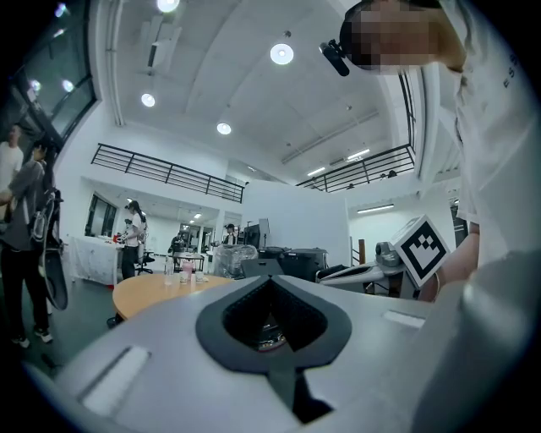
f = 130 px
[request] Please tell me the depth of the point at (347, 281) as seen from the camera. Give it in feet. Answer in JSON.
[reply] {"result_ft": 0.5}
[request] Can you see whether the point at (207, 132) or the point at (298, 140) is farther from the camera? Answer in JSON.
[reply] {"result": "point at (298, 140)"}
[request] I need to know if the point at (337, 197) is closer than 10 feet to the camera. Answer in JSON.
[reply] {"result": true}
[request] From the camera, how far is the point at (193, 137) in feet? Answer in JSON.
[reply] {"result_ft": 14.5}
[request] Guess how far the point at (240, 171) is from the lens. Give it in feet. Answer in JSON.
[reply] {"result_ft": 23.0}
